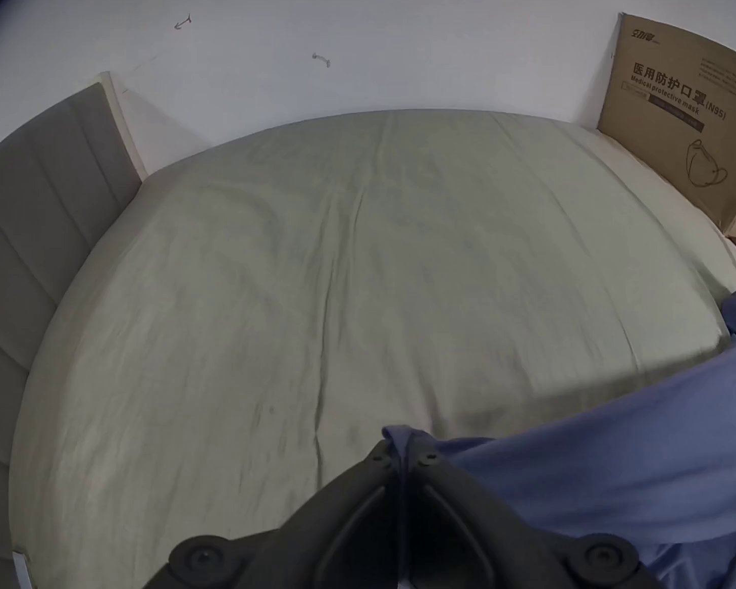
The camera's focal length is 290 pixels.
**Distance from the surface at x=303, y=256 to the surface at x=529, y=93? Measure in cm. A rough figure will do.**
Somewhere around 87cm.

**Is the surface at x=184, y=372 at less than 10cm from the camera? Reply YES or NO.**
NO.

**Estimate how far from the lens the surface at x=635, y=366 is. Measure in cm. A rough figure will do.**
Somewhere near 17cm.

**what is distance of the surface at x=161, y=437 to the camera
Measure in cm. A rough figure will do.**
Maybe 17cm.

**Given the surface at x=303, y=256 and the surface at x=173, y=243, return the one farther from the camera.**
The surface at x=173, y=243 sits farther back.

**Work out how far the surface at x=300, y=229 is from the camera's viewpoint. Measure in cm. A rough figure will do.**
32cm from the camera.

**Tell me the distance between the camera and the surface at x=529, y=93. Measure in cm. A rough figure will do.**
65cm.

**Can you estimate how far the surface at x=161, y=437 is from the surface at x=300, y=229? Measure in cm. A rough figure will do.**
Straight line: 25cm.

